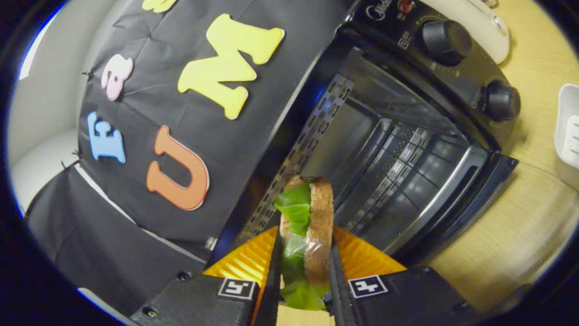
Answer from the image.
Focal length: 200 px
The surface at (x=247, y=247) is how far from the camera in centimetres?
11.2 cm
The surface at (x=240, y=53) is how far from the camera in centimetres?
50.8 cm
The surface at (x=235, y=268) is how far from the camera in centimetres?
8.7 cm
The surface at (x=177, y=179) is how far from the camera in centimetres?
64.9 cm
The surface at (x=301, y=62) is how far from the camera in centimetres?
49.4 cm
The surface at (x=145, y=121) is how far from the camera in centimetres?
61.9 cm
